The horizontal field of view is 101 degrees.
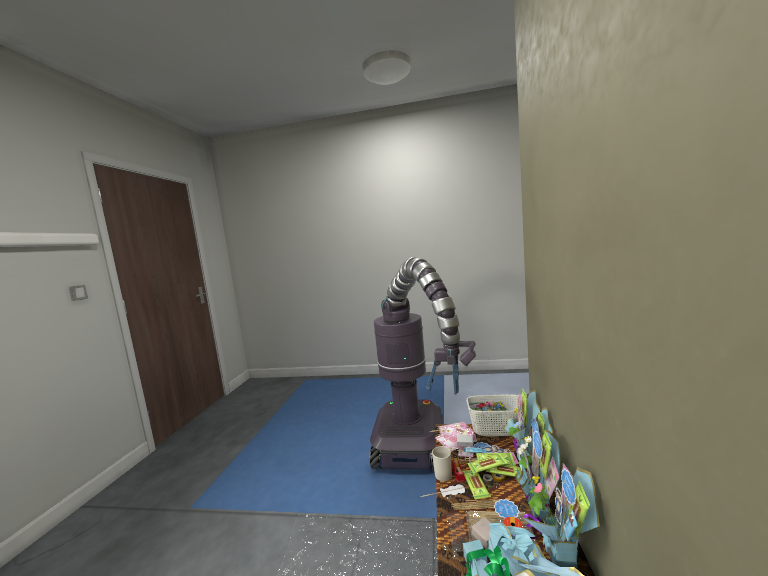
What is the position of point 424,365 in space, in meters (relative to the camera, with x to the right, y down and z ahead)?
(0.243, 0.465, 1.890)

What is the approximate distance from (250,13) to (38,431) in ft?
7.894

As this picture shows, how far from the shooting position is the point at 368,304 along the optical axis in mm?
3120

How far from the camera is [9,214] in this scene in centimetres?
159.6

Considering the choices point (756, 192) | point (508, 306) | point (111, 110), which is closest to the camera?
point (756, 192)

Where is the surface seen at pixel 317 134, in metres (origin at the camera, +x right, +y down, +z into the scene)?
(-0.621, -1.433, 2.942)

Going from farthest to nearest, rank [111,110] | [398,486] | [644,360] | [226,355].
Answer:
[226,355] → [111,110] → [398,486] → [644,360]

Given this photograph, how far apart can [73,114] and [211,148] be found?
1.250m

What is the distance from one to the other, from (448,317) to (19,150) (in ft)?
7.763

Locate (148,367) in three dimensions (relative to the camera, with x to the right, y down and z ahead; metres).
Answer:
(-1.708, 0.577, 2.286)

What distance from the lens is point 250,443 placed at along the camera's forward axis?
7.289 feet

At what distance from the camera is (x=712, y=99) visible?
0.437 m

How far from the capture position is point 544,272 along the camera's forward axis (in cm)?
116.5

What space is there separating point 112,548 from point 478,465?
176.9cm

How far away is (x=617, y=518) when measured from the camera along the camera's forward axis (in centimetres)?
78.2

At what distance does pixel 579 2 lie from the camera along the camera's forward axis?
768mm

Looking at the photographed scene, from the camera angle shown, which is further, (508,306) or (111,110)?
(508,306)

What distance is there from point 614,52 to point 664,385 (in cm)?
66.7

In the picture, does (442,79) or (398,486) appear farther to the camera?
(442,79)

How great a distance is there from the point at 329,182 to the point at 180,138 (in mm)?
1319

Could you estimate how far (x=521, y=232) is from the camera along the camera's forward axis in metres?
2.804

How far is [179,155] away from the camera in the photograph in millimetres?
2727

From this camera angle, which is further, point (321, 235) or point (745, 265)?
point (321, 235)
